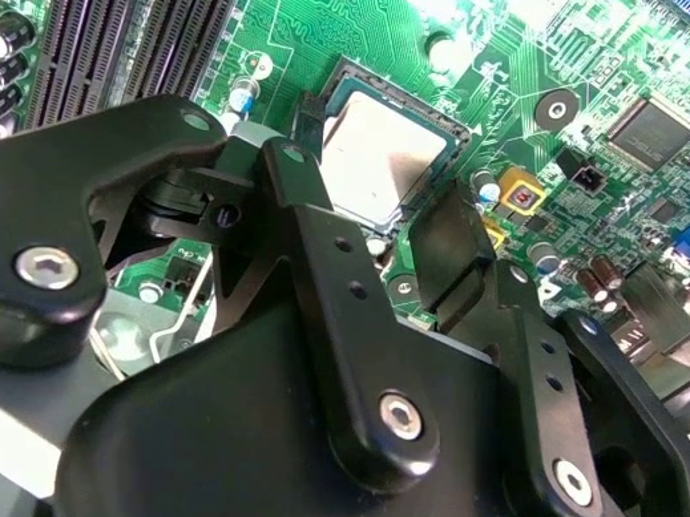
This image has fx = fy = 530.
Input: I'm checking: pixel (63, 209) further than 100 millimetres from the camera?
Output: no
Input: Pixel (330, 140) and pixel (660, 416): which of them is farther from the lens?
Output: pixel (330, 140)
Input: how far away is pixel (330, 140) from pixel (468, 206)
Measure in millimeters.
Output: 42
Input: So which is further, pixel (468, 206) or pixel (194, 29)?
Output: pixel (468, 206)
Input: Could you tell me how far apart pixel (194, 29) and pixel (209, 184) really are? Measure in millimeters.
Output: 46
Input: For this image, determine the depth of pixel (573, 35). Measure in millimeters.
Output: 132
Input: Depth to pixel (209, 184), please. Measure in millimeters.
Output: 102
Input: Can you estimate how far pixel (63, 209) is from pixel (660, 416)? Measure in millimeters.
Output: 115
